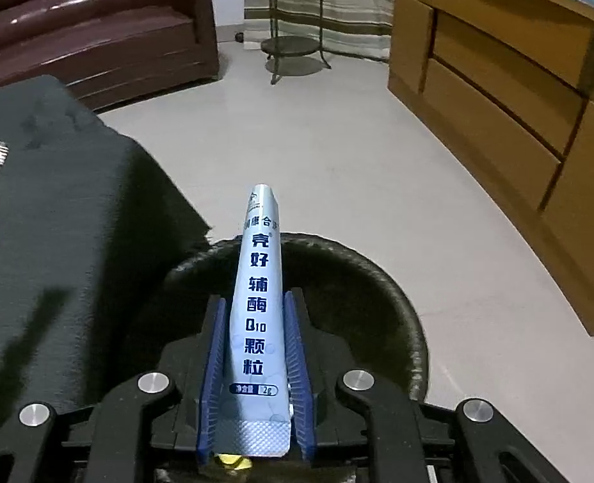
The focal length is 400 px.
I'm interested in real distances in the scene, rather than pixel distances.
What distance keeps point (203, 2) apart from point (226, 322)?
1.69 metres

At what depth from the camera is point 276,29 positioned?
1.72 metres

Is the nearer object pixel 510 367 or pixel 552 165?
pixel 510 367

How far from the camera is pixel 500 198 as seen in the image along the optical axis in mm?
1077

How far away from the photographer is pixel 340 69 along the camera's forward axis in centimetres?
178.2

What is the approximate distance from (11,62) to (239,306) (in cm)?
181.1

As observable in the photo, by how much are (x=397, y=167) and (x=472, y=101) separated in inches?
12.99

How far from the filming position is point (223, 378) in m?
0.10

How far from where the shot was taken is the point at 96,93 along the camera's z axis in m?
1.43

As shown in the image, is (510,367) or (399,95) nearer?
(510,367)

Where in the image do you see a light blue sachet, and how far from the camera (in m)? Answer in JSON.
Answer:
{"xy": [260, 292], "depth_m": 0.112}

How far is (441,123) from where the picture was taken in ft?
4.26

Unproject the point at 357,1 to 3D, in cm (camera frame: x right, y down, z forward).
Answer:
(32.5, -115.6, 165.1)

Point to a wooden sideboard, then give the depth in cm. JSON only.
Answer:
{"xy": [537, 113], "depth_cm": 82.6}

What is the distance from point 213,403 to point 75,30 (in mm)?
1959

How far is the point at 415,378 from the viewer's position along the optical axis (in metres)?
0.25

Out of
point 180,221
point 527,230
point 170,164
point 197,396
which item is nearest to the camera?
point 197,396

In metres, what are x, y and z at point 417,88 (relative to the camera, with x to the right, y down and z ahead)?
(0.469, -0.566, 1.364)

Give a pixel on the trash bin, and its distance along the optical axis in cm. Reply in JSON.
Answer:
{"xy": [402, 311], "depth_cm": 28.4}

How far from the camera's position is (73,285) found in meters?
0.18
